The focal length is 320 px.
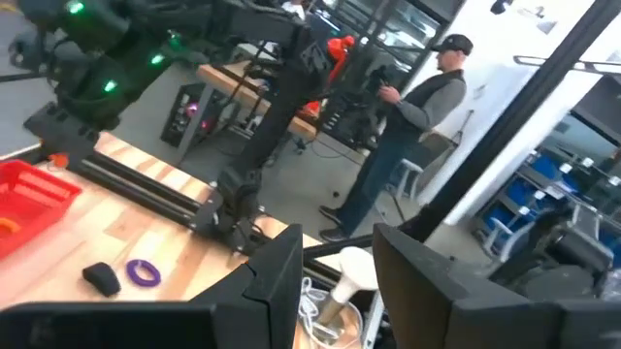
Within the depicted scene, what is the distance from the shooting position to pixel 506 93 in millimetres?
3988

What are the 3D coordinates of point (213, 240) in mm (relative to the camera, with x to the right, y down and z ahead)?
(-212, 136, 673)

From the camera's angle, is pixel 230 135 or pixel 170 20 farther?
pixel 230 135

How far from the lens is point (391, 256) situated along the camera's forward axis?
88 mm

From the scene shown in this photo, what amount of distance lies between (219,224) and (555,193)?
4594 millimetres

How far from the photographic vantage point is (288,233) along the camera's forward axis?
0.097m

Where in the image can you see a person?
(412,126)

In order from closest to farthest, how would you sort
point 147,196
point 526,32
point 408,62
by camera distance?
1. point 147,196
2. point 526,32
3. point 408,62

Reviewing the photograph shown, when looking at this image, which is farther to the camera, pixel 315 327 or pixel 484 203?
pixel 484 203

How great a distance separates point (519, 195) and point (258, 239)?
435.6cm

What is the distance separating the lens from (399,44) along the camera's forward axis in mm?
4418

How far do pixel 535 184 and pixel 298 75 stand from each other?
452.5 cm

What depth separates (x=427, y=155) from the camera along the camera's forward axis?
125.99 inches

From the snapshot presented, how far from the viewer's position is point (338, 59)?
1801 mm

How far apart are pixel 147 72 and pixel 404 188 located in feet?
9.709

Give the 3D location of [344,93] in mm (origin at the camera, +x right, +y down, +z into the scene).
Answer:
(224, -585, 2183)

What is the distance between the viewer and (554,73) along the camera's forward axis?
1.688 feet

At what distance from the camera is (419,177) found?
3.043 m
